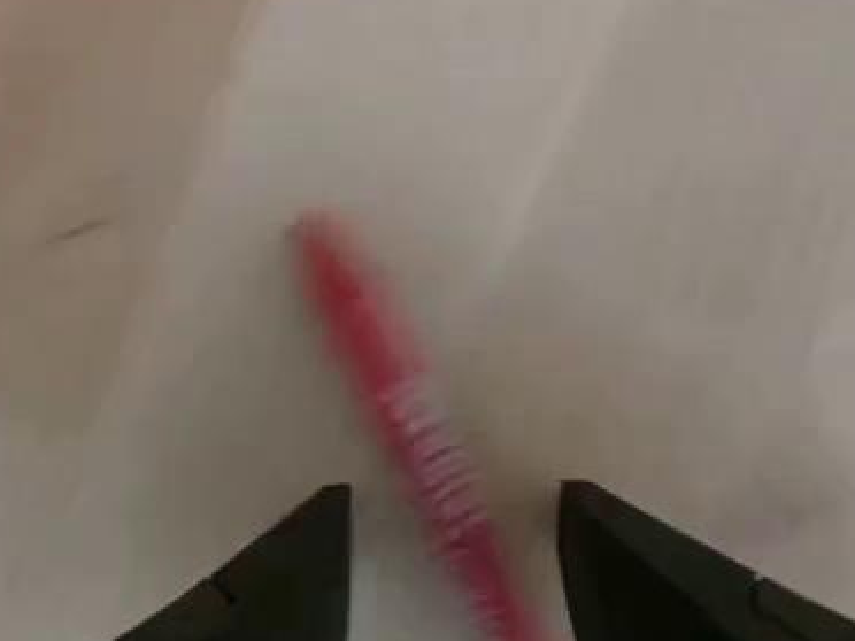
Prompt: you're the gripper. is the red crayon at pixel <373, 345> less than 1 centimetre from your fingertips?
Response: No.

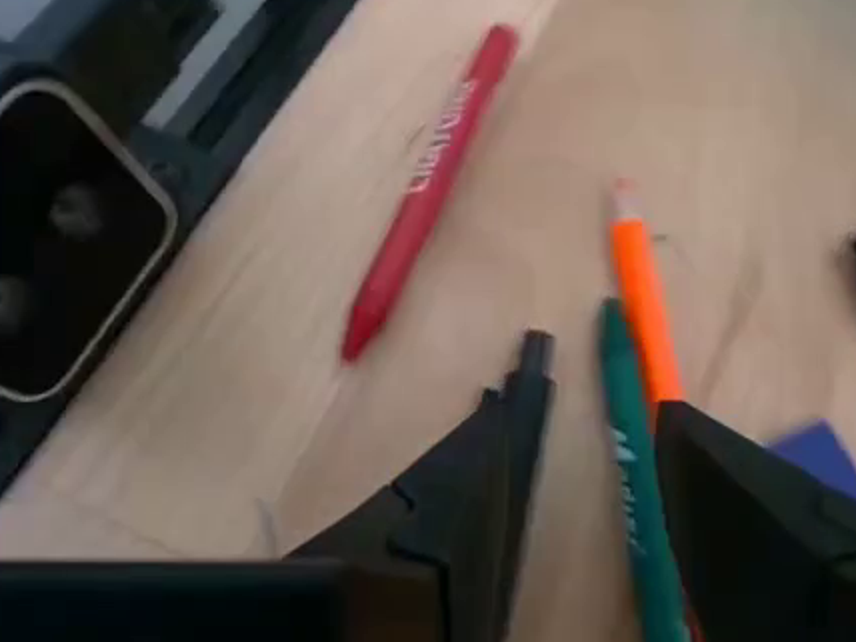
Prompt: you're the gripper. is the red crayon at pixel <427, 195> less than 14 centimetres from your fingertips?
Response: Yes.

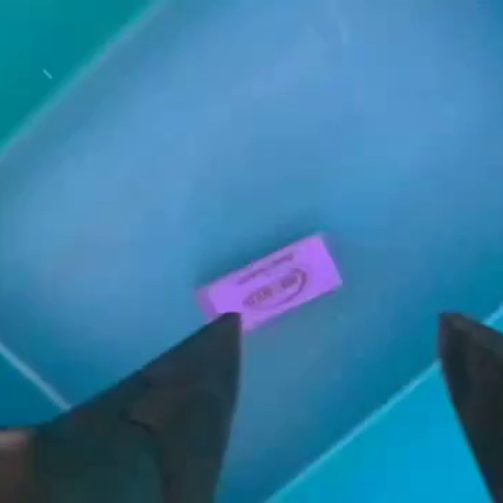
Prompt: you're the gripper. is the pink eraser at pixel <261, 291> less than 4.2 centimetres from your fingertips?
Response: No.

